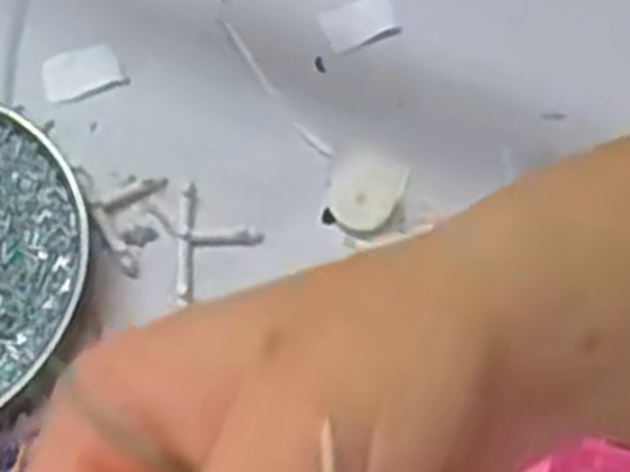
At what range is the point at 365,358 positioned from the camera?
21.0 centimetres

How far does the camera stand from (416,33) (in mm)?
471

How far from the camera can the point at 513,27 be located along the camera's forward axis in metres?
0.473

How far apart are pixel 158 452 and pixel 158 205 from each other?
22.6cm

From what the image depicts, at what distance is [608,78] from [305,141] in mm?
119

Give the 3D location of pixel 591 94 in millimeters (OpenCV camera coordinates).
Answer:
(105, -54, 461)

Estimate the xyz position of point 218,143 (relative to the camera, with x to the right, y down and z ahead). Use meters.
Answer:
(-0.036, -0.034, 0.444)

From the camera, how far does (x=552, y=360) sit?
25.0 centimetres

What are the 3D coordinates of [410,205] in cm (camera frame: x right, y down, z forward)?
(3.4, -1.1, 43.4)

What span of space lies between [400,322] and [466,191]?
0.226 metres

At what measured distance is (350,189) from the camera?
1.423ft

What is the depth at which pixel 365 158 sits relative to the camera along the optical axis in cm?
44.2

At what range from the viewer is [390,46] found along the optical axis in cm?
47.0

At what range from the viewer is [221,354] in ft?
0.733

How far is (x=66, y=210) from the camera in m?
0.417

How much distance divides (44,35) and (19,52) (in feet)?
0.039
